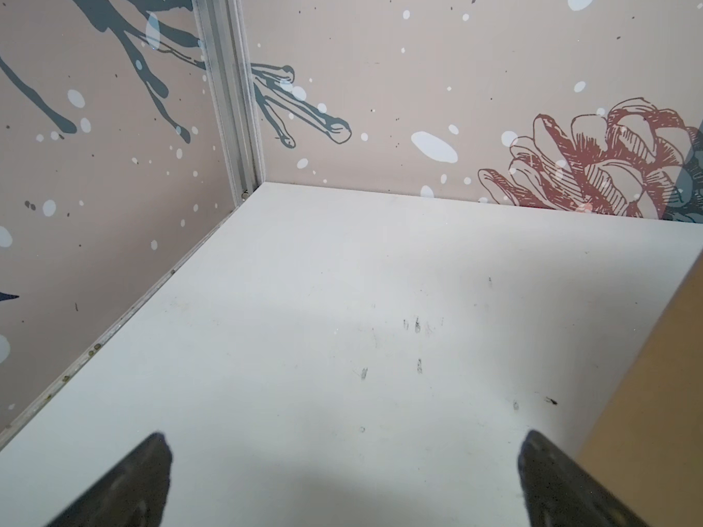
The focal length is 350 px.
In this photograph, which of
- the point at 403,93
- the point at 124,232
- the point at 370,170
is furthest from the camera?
the point at 370,170

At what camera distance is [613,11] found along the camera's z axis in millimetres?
352

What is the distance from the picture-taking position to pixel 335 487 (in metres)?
0.194

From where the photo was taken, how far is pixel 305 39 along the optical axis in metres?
0.424

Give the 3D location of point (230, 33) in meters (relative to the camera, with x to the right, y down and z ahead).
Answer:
(-0.149, -0.266, 0.414)

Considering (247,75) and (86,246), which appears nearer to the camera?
(86,246)

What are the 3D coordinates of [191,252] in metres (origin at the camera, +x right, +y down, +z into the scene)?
(-0.210, -0.015, 0.448)

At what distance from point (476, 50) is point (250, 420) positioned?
41.8cm

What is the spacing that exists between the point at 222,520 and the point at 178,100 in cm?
39.1

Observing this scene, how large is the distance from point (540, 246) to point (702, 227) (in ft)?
0.623

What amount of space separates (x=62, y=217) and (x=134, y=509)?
29.8cm

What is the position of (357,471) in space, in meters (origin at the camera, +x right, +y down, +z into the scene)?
(0.003, 0.109, 0.200)

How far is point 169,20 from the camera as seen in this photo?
14.30 inches

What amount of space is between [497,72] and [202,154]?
375 mm

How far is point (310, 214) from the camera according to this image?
1.383 feet

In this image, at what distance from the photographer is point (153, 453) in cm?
8.8

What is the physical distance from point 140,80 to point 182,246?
0.179 m

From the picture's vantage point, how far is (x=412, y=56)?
1.343 feet

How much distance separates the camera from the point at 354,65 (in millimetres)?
429

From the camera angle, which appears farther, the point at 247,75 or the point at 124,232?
the point at 247,75

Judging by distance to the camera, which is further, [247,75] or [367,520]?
[247,75]

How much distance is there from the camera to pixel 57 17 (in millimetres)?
260

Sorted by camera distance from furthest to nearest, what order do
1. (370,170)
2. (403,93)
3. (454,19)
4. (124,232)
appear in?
(370,170)
(403,93)
(454,19)
(124,232)
